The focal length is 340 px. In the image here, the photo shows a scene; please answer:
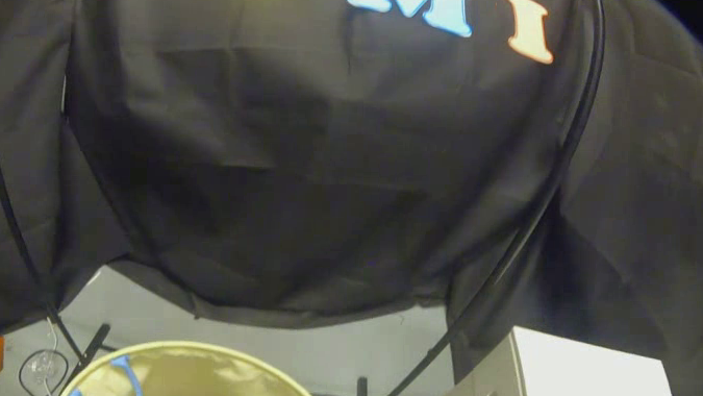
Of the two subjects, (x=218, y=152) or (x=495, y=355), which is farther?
(x=218, y=152)

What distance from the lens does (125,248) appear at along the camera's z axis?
2.950 ft

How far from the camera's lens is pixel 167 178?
2.517 feet

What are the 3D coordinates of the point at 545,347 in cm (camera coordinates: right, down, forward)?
(30.3, 22.1, 39.1)

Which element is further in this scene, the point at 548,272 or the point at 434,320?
the point at 434,320

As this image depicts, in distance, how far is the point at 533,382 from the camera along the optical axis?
317 mm

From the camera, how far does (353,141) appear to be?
31.49 inches

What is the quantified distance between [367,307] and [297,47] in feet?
2.981

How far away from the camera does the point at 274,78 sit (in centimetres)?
71.8

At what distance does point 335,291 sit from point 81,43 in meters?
1.158

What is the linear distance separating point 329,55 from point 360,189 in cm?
38.3

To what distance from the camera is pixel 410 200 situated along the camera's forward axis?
2.983 feet

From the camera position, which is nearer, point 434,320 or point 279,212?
point 279,212

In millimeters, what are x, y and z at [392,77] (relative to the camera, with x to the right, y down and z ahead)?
(110, -334, 767)

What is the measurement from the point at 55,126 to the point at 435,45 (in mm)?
1026

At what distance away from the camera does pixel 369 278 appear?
101.3 cm

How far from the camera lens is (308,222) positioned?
2.870 ft
